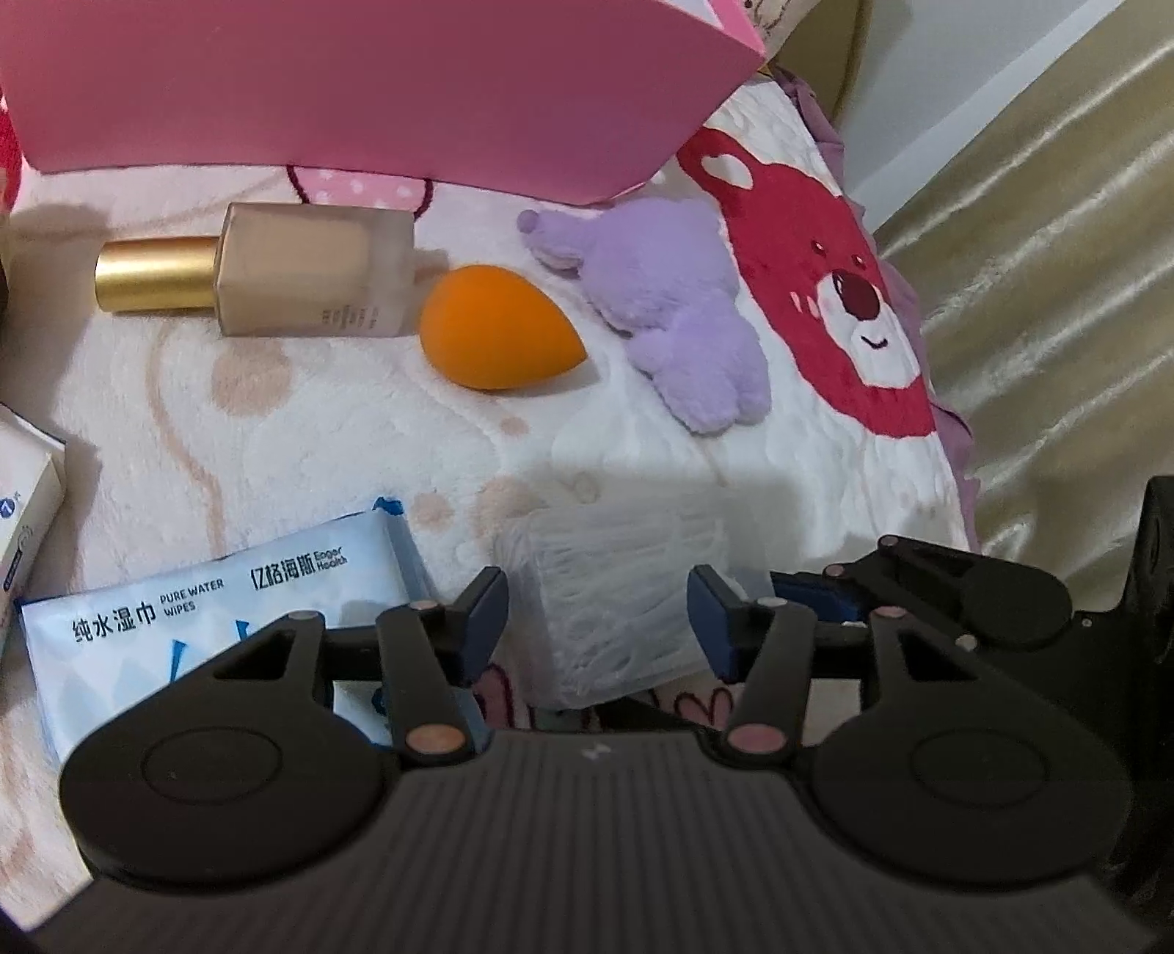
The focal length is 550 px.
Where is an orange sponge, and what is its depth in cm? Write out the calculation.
Pixel: (500, 331)
Edges: (424, 353), (555, 305)
Span in the image = sqrt((555 - 424)^2 + (353 - 305)^2) = 140 px
Real span: about 4.2 cm
Depth = focal length * real span / span in the image = 550 * 4.2 / 140 = 16.5 cm
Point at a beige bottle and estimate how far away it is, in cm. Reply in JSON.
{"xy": [294, 268], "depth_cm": 13.7}
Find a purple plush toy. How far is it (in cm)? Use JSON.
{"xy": [676, 309], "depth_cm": 19.6}
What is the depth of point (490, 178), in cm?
20.2
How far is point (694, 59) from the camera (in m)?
0.151
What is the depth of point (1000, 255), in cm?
49.8
